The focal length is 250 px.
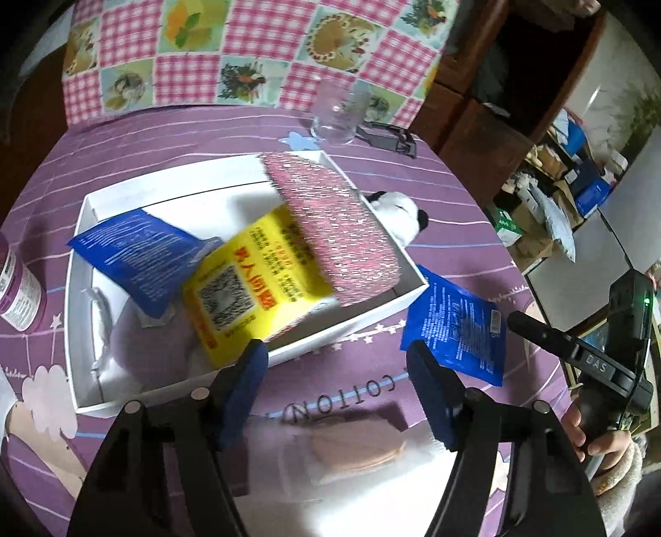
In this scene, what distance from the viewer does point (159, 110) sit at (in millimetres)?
306

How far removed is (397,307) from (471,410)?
13.1 centimetres

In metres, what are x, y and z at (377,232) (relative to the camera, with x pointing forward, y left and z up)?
(0.168, -0.028, 0.030)

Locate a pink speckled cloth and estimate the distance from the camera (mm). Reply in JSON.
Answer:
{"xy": [334, 227], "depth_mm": 129}

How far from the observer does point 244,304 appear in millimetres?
142

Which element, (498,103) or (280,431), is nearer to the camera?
(280,431)

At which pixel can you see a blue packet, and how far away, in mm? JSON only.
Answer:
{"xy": [140, 256], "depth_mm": 141}

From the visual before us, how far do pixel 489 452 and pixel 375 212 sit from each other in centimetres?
20.7

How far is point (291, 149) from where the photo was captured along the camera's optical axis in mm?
321

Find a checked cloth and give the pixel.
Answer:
(248, 54)

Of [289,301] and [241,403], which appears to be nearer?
[241,403]

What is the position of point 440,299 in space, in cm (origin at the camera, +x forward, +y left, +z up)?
(23.6, -10.3, -2.2)

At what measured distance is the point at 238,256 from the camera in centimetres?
14.8

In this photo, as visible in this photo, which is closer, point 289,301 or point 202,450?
point 202,450

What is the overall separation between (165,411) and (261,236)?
11.3cm

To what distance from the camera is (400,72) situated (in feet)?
1.14

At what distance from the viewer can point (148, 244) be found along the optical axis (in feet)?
0.51

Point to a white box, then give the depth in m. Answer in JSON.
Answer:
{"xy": [374, 314], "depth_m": 0.167}

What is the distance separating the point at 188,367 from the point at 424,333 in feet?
0.62

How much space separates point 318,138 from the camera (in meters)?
0.35

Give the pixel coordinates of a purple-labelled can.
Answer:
(16, 293)

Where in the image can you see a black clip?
(393, 136)

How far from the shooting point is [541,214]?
816 mm
